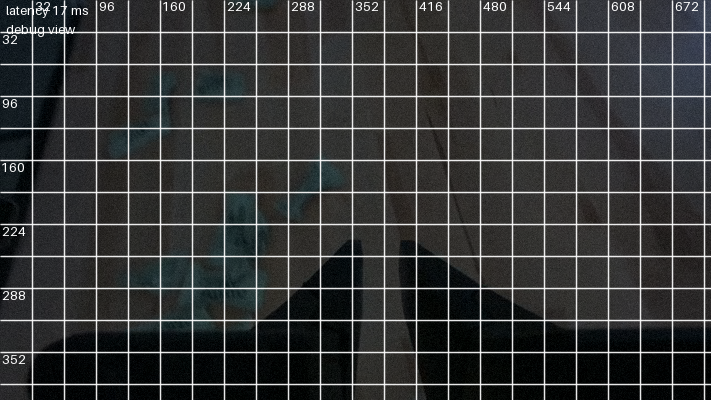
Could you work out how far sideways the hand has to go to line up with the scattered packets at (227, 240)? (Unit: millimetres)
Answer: Left: 104 mm.
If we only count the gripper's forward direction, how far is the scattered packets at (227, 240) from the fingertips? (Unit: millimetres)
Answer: 145 mm.
